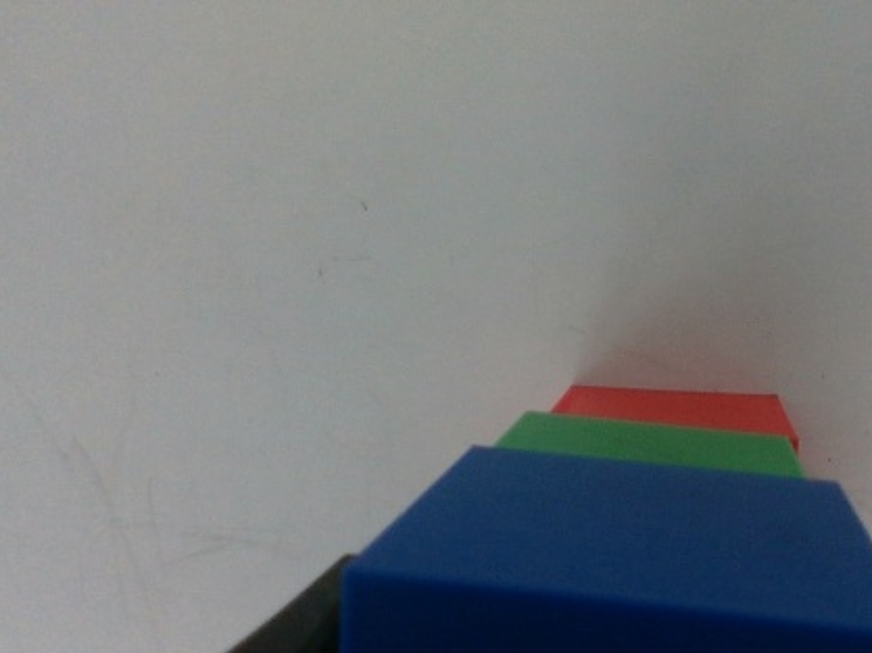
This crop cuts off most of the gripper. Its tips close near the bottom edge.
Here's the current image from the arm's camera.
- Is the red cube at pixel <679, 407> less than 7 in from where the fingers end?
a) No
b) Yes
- b
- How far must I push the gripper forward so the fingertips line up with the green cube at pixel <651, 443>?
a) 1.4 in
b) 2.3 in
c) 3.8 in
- b
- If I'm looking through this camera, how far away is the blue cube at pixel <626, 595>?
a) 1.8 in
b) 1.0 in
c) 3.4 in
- c
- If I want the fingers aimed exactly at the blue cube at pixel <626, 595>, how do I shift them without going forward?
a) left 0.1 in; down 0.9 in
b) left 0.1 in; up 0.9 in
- b
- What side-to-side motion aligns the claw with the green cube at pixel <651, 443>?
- right 0.3 in
